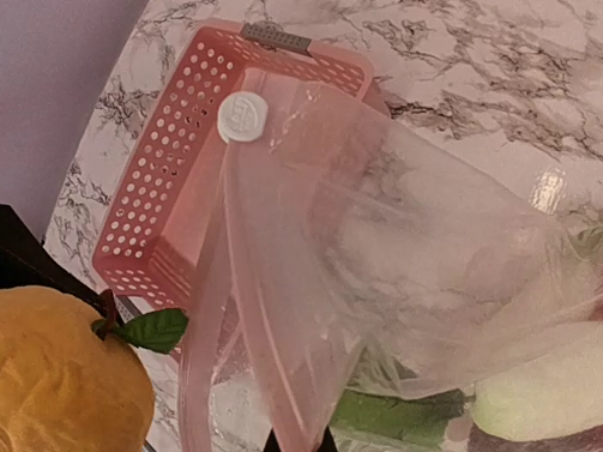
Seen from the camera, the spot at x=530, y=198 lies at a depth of 291 millimeters.
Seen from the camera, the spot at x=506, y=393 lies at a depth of 234 millimeters.
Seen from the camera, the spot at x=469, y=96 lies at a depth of 323 millimeters.
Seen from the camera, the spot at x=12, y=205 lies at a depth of 613 millimeters.
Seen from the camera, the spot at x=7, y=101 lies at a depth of 530 millimeters.
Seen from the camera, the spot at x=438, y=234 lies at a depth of 317 millimeters.
